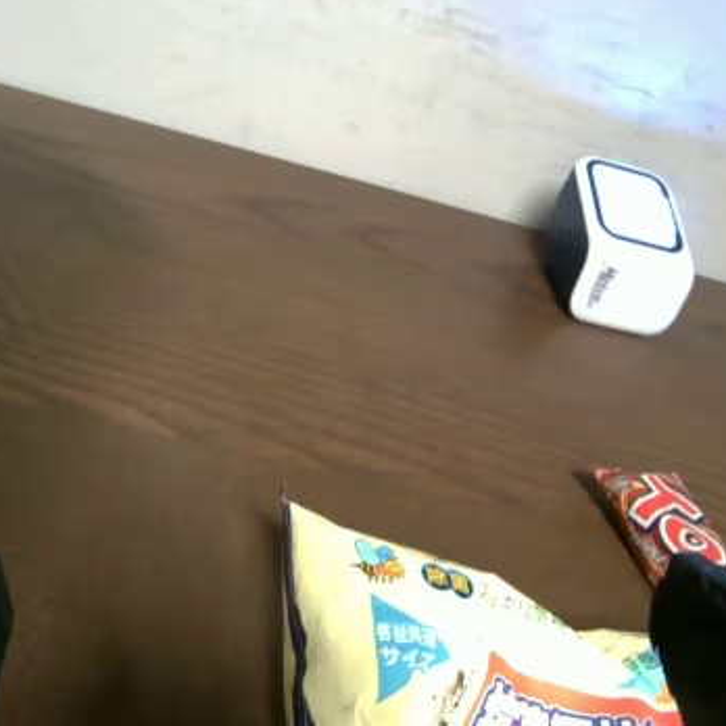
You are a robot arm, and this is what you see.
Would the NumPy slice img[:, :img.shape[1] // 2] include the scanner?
no

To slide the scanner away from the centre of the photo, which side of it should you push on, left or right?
left

